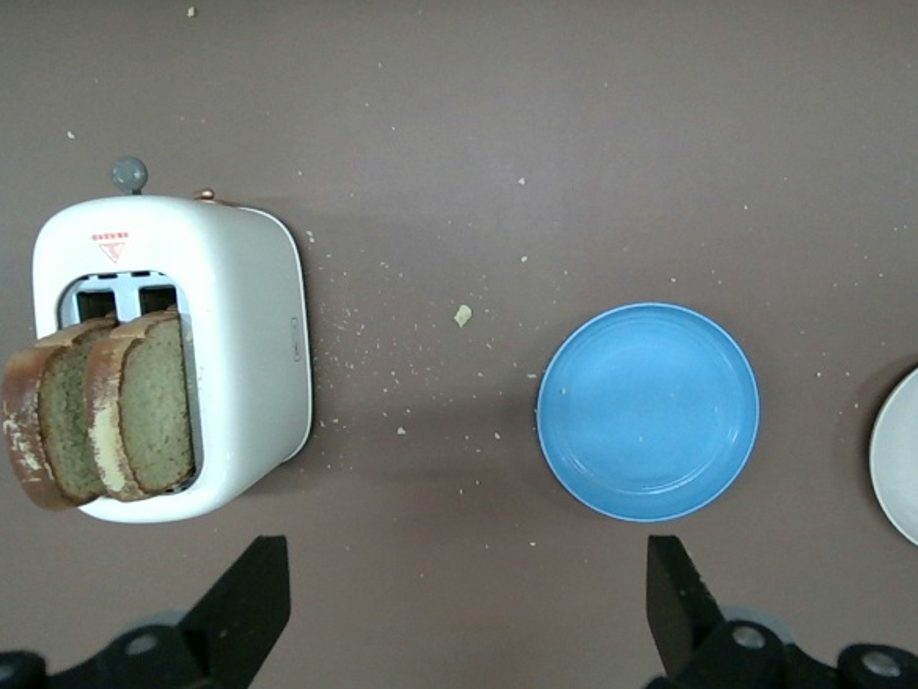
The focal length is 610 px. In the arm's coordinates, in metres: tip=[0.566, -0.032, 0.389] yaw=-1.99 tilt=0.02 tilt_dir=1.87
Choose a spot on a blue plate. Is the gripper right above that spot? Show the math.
Blue plate: pixel (648, 397)
Going straight down, the gripper lands at: (505, 341)
Offset right in the picture ≈ 0.130 m
Offset up in the picture ≈ -0.054 m
Picture right, in the arm's axes = (cos(yaw), sin(yaw)) = (cos(-1.99), sin(-1.99)) = (-0.407, -0.913)
Picture up, in the arm's axes = (-sin(yaw), cos(yaw)) = (0.913, -0.407)
Move = offset right × picture right + offset up × picture up = 0.130 × (-0.407, -0.913) + (-0.054) × (0.913, -0.407) = (-0.102, -0.097) m
Goal = tip + move = (0.566, -0.032) + (-0.102, -0.097) = (0.464, -0.129) m
Distance to move = √((-0.102)² + (-0.097)²) = 0.141 m
Lined up (within 0.02 m)? 0.141 ≥ 0.02, so no
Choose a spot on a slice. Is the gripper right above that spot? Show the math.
Slice: pixel (43, 375)
Going straight down, the gripper lands at: (505, 341)
Offset right in the picture ≈ -0.251 m
Offset up in the picture ≈ 0.017 m (measured in the arm's xy plane; from this camera angle, the point appears below the landing spot)
Picture right, in the arm's axes = (cos(yaw), sin(yaw)) = (cos(-1.99), sin(-1.99)) = (-0.407, -0.913)
Picture up, in the arm's axes = (-sin(yaw), cos(yaw)) = (0.913, -0.407)
Move = offset right × picture right + offset up × picture up = -0.251 × (-0.407, -0.913) + 0.017 × (0.913, -0.407) = (0.118, 0.222) m
Goal = tip + move = (0.566, -0.032) + (0.118, 0.222) = (0.684, 0.190) m
Distance to move = √(0.118² + 0.222²) = 0.251 m
Lined up (within 0.02 m)? 0.251 ≥ 0.02, so no
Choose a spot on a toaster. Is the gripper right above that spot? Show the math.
Toaster: pixel (131, 255)
Going straight down, the gripper lands at: (505, 341)
Offset right in the picture ≈ -0.238 m
Offset up in the picture ≈ 0.084 m
Picture right, in the arm's axes = (cos(yaw), sin(yaw)) = (cos(-1.99), sin(-1.99)) = (-0.407, -0.913)
Picture up, in the arm's axes = (-sin(yaw), cos(yaw)) = (0.913, -0.407)
Move = offset right × picture right + offset up × picture up = -0.238 × (-0.407, -0.913) + 0.084 × (0.913, -0.407) = (0.174, 0.183) m
Goal = tip + move = (0.566, -0.032) + (0.174, 0.183) = (0.740, 0.151) m
Distance to move = √(0.174² + 0.183²) = 0.253 m
Lined up (within 0.02 m)? 0.253 ≥ 0.02, so no
